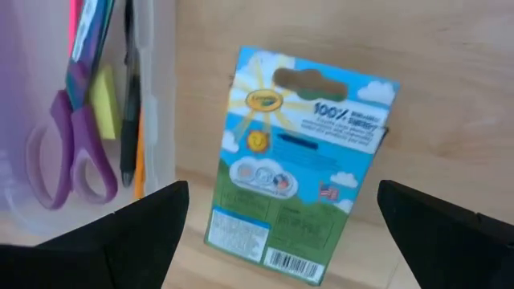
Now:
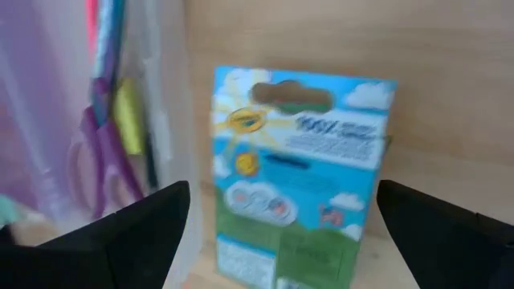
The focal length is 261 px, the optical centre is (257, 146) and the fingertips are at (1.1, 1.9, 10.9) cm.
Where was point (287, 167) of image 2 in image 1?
[296, 146]
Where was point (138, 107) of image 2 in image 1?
[117, 94]
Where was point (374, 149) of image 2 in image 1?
[374, 137]
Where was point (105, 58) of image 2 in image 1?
[86, 42]
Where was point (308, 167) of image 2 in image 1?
[316, 147]
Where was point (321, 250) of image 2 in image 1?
[314, 221]
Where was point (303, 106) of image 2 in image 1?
[321, 94]
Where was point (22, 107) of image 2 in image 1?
out of view
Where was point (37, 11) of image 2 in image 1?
out of view
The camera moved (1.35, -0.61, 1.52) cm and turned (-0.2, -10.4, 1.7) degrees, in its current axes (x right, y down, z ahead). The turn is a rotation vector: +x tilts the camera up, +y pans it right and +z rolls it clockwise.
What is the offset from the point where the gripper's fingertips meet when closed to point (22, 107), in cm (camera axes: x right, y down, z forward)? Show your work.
Same point in image 1: out of view, so can't triangulate
Estimated depth ~ 17.5 cm
Right of the camera ~ -16.0 cm
Down from the camera ~ -2.7 cm
Offset = (right, down, depth) - fingertips = (-16.0, -2.7, 17.5) - (1.1, 1.9, 10.9) = (-17.1, -4.6, 6.6) cm
Between the fingers? no
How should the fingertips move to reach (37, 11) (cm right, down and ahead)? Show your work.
Same point in image 1: out of view, so can't triangulate
Estimated depth ~ 17.5 cm
Right of the camera ~ -14.9 cm
Down from the camera ~ -9.1 cm
Offset = (right, down, depth) - fingertips = (-14.9, -9.1, 17.5) - (1.1, 1.9, 10.9) = (-16.0, -11.0, 6.6) cm
Between the fingers? no
